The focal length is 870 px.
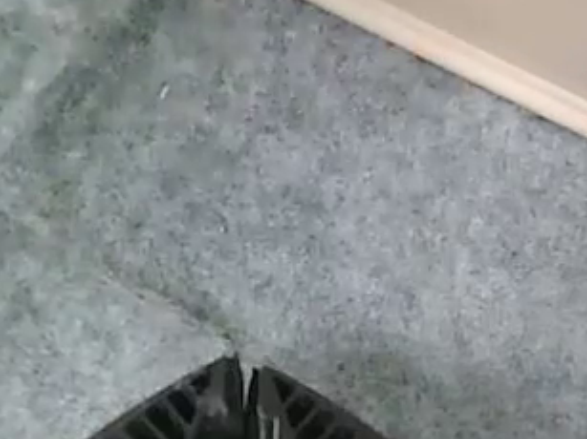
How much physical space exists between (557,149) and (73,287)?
0.10 metres

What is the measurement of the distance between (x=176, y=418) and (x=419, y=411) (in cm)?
5.7

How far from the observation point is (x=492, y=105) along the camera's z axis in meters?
0.17

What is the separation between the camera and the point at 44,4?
0.548 feet

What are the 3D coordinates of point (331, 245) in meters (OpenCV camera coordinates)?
(0.007, 0.005, 0.162)

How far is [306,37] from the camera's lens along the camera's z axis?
0.561 feet

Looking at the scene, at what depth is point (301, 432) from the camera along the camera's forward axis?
0.11m

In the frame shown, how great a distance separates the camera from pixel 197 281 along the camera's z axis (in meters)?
0.16

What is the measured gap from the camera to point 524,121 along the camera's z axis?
0.563 ft

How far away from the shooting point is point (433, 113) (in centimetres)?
17.0

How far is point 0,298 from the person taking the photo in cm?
15.4

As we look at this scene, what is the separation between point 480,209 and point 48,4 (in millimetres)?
92

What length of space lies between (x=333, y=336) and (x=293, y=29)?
0.06 metres

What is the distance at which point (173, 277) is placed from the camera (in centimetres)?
15.8

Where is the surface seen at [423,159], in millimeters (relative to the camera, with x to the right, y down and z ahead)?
(25, -12, 168)

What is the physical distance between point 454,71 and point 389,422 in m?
0.07

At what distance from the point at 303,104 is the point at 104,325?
0.06m

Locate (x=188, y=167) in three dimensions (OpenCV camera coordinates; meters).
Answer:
(-0.020, -0.010, 0.163)
